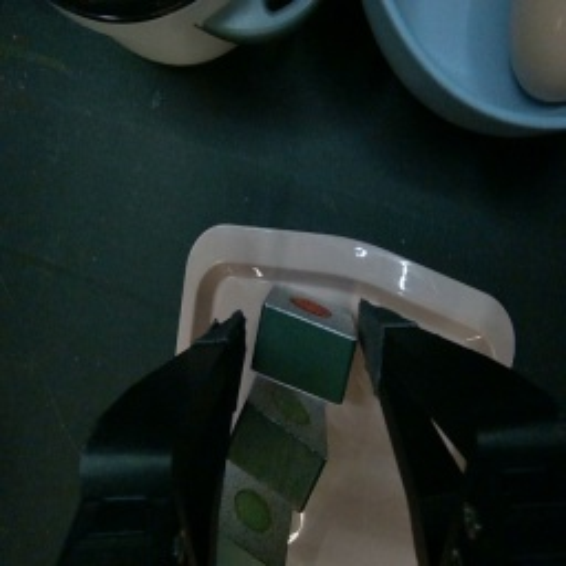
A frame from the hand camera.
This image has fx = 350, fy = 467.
Question: Along the viewing direction, how far away is pixel <491, 40>? I need it in cm.
Answer: Close to 14 centimeters.

Question: How far from pixel <491, 40> is pixel <138, 122>? I need it in cm.
Answer: Looks like 16 centimeters.

Question: Is pixel <474, 255> at less than 11 centimeters from the camera? (yes/no)
Answer: No.

